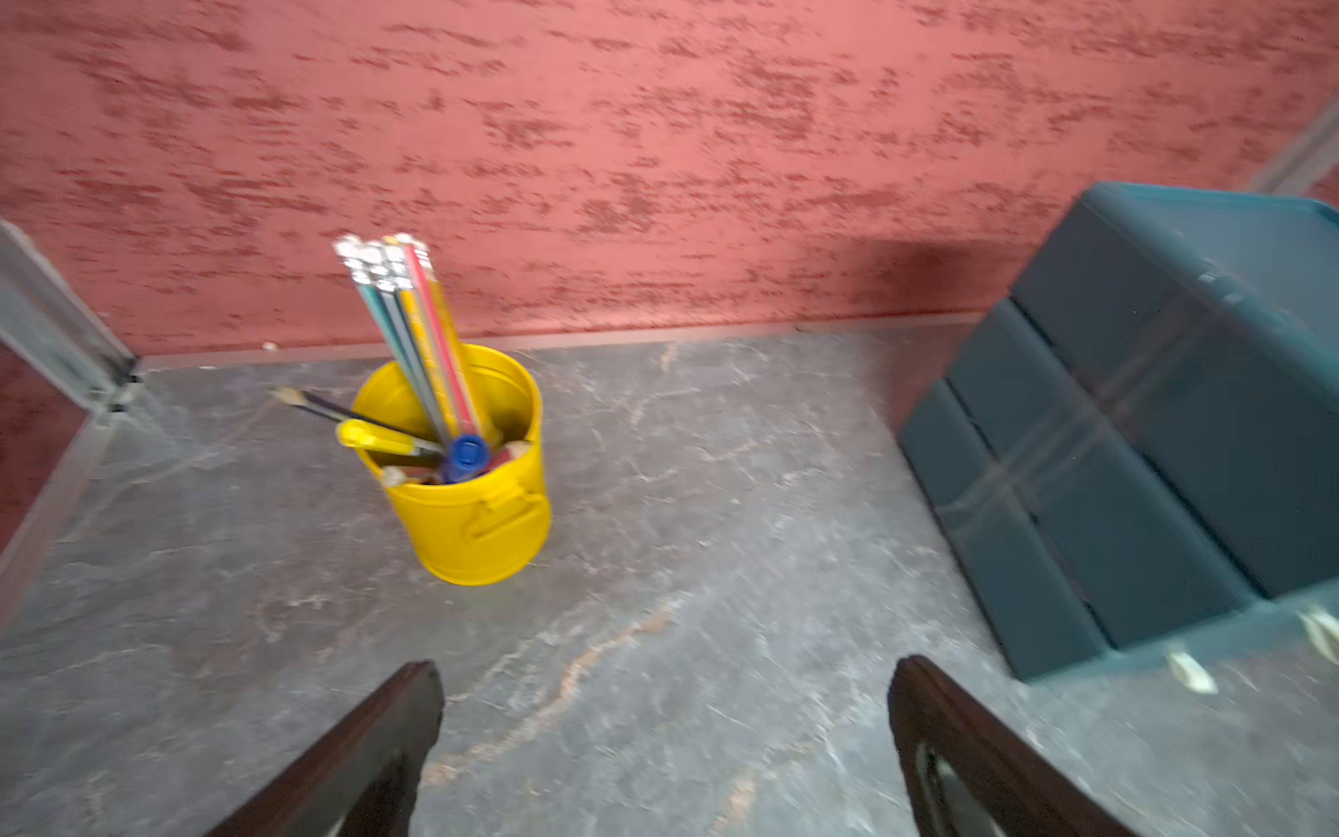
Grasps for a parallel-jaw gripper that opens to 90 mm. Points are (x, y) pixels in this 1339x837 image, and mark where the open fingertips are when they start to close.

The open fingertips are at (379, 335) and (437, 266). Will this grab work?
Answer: Yes

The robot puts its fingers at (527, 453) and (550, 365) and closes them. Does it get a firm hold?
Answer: No

